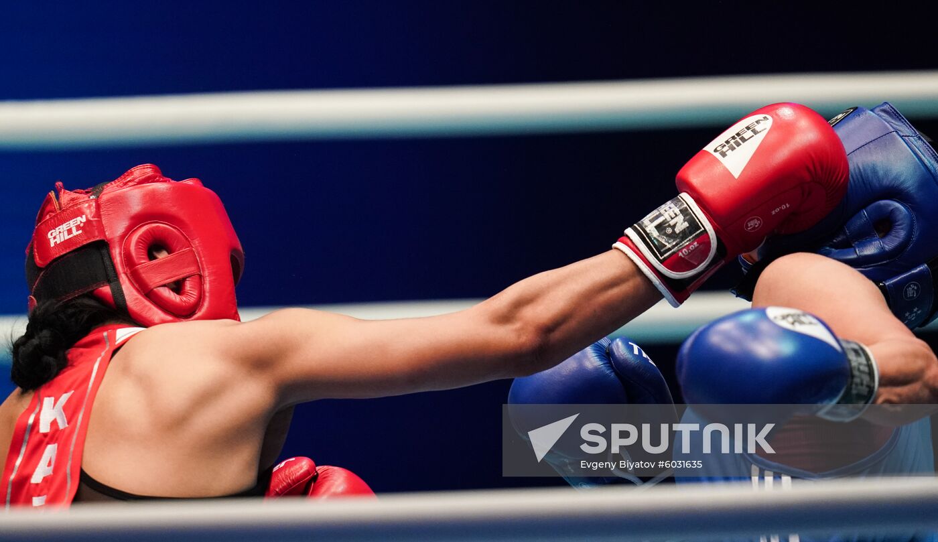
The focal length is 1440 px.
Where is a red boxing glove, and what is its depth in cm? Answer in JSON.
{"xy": [741, 197], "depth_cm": 167.4}
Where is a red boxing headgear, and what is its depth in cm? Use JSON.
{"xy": [129, 245], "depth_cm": 183.0}
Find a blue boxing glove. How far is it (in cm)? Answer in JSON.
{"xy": [776, 363], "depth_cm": 145.7}
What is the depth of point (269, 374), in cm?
171.0
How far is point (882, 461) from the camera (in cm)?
174.4
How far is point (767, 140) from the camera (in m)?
1.70
